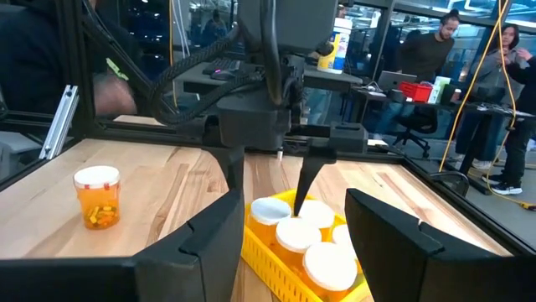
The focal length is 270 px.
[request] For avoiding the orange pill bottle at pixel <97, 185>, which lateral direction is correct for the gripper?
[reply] Right.
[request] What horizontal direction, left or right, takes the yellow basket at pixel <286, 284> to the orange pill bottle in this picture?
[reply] Left.
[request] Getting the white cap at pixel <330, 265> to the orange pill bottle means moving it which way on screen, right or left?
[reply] Left.
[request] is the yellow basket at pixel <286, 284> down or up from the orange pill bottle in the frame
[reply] Down.
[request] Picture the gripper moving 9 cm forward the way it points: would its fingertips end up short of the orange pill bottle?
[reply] Yep.
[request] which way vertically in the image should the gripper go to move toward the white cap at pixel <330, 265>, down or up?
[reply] Down.
